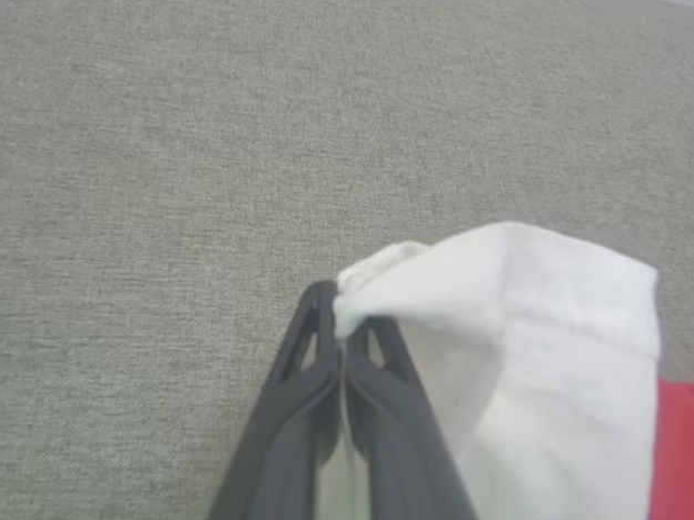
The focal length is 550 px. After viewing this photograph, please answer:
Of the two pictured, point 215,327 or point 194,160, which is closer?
point 215,327

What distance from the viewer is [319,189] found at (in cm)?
21.7

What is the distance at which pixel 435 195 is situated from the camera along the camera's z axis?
22.7cm

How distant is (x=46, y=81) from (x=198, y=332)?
0.415ft

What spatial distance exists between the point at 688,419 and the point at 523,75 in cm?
18.8

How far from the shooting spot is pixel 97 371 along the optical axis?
164mm

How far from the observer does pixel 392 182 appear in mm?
226

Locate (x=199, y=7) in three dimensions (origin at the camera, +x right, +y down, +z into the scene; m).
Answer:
(-0.072, -0.124, 0.268)

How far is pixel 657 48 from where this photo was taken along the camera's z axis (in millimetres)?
342

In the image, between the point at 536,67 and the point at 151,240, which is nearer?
the point at 151,240

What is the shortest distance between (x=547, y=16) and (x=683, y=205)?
0.497 ft

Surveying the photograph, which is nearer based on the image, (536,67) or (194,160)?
(194,160)

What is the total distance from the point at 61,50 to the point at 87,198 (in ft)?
0.269

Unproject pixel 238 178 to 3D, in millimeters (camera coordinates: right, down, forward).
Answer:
(-41, -32, 212)

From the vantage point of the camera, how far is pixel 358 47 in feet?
0.902

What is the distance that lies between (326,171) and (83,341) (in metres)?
0.108

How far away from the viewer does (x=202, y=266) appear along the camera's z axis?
0.619 ft

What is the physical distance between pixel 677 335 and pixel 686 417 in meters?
0.036

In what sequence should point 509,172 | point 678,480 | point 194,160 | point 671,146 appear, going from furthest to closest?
1. point 671,146
2. point 509,172
3. point 194,160
4. point 678,480

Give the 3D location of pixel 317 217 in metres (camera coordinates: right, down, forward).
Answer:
(-0.011, -0.017, 0.209)

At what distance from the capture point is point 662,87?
0.314 metres

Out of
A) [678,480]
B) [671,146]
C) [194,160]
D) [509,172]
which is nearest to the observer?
[678,480]

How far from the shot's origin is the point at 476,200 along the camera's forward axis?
231 mm
